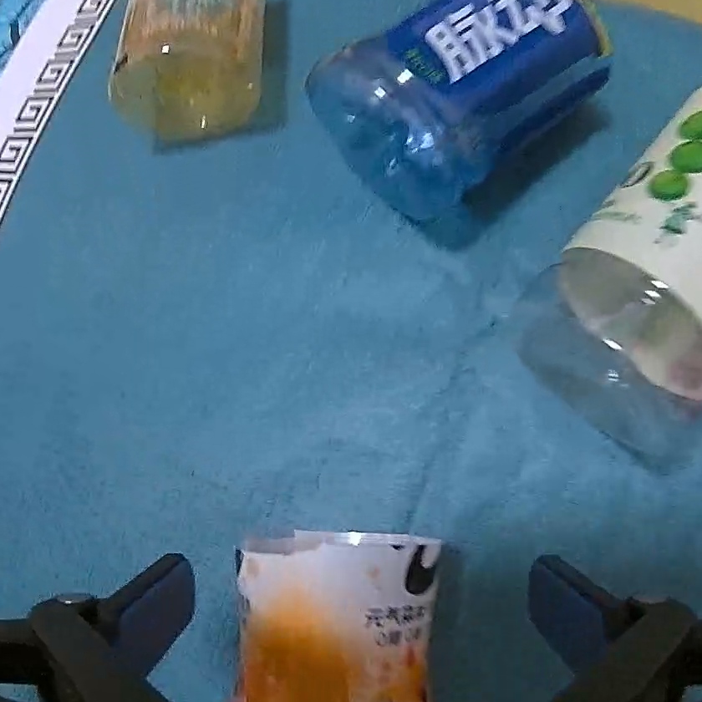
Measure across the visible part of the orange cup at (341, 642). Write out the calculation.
Real span ≈ 4.9 cm
Edges: (240, 638), (428, 647)
Apparent span = √((428 - 240)² + (647 - 638)²) = 188 px
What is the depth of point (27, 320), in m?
0.24
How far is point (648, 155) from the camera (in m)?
0.16
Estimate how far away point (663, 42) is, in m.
0.21
